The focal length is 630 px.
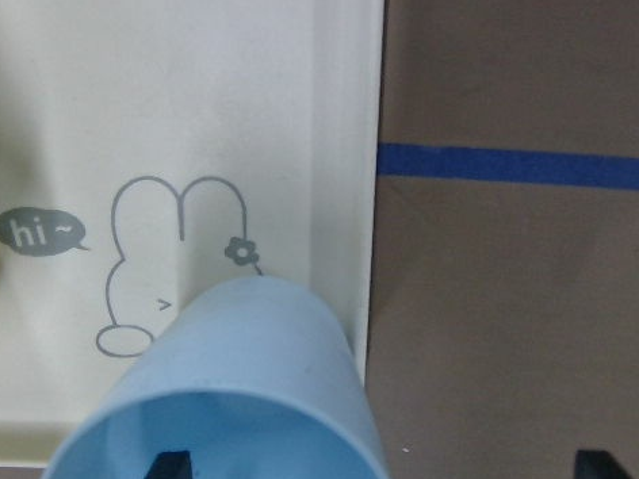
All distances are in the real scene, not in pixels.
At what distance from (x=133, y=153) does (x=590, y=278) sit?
0.151 metres

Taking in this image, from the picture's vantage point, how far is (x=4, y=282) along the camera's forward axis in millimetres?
206

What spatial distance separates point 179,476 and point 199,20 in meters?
0.120

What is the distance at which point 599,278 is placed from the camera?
0.669 ft

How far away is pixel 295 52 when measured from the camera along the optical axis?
0.180 metres

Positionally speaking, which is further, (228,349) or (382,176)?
(382,176)

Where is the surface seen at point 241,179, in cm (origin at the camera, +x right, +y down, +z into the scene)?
(-2.4, -1.8, 19.3)

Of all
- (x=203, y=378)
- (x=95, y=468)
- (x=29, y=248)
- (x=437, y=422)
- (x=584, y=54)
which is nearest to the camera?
(x=203, y=378)

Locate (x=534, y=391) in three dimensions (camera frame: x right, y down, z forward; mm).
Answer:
(75, 54, 218)

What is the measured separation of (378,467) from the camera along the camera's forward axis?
125 millimetres

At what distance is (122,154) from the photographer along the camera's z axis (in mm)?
191

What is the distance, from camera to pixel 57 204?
197 millimetres

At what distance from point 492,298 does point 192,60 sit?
0.395 feet

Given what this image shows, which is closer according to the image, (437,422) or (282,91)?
(282,91)

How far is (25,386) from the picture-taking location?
0.719ft

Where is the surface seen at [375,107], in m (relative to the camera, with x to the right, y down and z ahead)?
(0.016, -0.039, 0.183)

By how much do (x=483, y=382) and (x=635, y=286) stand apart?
0.196ft

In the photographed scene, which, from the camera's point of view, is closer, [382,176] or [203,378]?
[203,378]

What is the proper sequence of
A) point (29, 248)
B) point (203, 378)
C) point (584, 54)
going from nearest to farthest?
point (203, 378) → point (584, 54) → point (29, 248)

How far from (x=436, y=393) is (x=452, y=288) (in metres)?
0.040

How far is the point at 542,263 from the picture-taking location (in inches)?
7.97

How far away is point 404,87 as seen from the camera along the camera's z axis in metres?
0.185

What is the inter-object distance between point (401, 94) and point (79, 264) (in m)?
0.115
